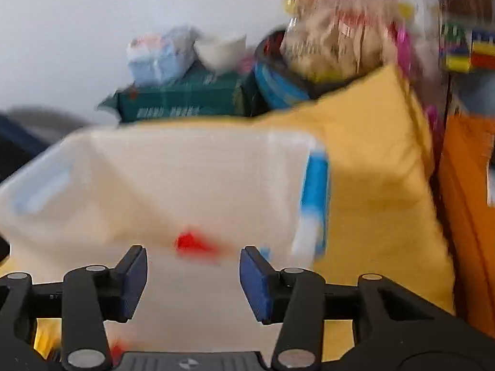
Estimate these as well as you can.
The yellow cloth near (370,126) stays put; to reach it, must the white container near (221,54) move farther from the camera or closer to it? closer
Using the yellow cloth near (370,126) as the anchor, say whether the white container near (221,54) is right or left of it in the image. left
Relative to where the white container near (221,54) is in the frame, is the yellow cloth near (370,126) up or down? down
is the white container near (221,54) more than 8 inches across no
